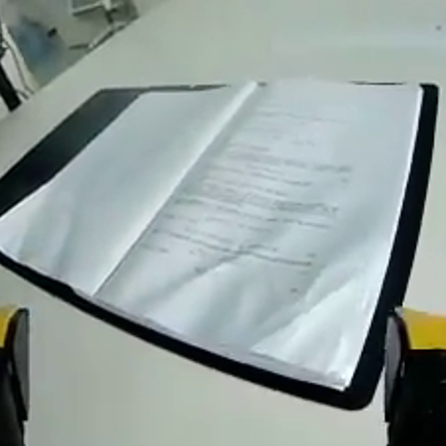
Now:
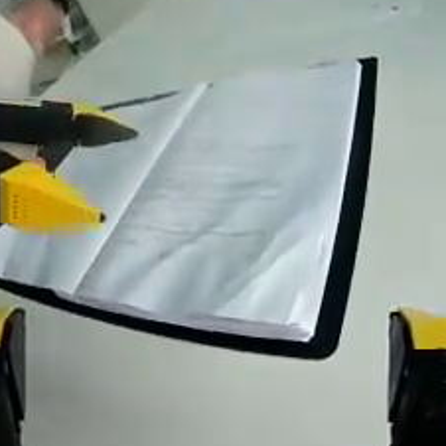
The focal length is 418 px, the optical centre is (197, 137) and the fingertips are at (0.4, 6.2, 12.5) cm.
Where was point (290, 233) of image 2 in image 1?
[339, 270]
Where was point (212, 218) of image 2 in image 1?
[254, 237]
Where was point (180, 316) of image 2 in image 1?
[211, 343]
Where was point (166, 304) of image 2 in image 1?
[197, 327]
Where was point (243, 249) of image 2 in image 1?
[287, 280]
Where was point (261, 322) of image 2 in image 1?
[299, 366]
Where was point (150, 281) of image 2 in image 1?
[182, 297]
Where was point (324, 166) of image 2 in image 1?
[379, 199]
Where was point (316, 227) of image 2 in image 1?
[366, 268]
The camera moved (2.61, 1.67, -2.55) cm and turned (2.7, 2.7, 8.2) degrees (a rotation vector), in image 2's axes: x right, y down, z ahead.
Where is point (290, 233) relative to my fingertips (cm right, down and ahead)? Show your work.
In image 1: (339, 270)
Lens distortion: too large to triangulate
Estimated depth: about 25.6 cm
Right of the camera: about 6.0 cm
Down from the camera: about 6.1 cm
From the fingertips = (right, down, depth) - fingertips = (6.0, 6.1, 25.6) - (0.4, 6.2, 12.5) = (5.6, -0.1, 13.1) cm
If I closed now, would that point be between the fingertips? no
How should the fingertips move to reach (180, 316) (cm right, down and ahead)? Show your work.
In image 1: (211, 343)
Lens distortion: too large to triangulate
Estimated depth: about 24.1 cm
Right of the camera: about -1.0 cm
Down from the camera: about 11.1 cm
From the fingertips = (right, down, depth) - fingertips = (-1.0, 11.1, 24.1) - (0.4, 6.2, 12.5) = (-1.4, 4.9, 11.6) cm
If I closed now, would that point be between the fingertips? no
